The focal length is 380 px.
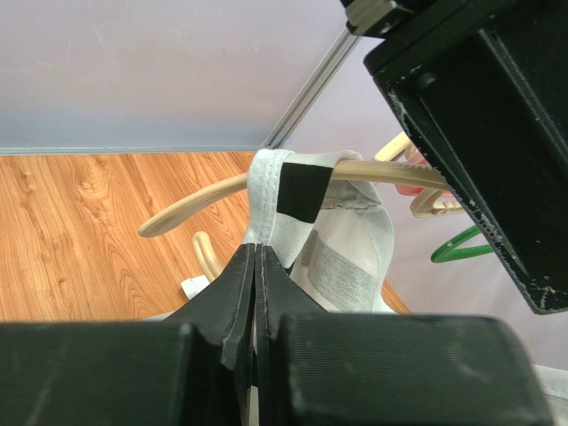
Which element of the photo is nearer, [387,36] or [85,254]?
[387,36]

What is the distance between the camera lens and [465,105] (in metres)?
0.10

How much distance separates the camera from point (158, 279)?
0.53 metres

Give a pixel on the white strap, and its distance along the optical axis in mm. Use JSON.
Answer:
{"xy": [285, 196], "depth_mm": 137}

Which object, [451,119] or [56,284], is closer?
[451,119]

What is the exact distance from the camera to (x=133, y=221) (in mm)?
567

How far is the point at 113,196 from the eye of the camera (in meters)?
0.58

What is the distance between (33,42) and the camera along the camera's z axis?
0.48 meters

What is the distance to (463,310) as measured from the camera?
753 millimetres

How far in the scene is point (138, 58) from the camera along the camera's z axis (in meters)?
0.58

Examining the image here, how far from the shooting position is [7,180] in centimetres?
49.1

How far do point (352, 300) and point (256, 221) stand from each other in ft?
0.19

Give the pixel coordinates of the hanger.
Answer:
(191, 206)

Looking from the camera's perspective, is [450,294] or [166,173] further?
[450,294]

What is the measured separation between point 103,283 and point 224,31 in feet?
1.48

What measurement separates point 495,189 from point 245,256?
7.6cm

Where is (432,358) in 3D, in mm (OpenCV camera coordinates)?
(12, 12, 33)

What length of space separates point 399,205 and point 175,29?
541mm

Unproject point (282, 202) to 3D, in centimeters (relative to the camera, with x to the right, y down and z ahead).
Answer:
(-0.1, -0.4, 13.8)
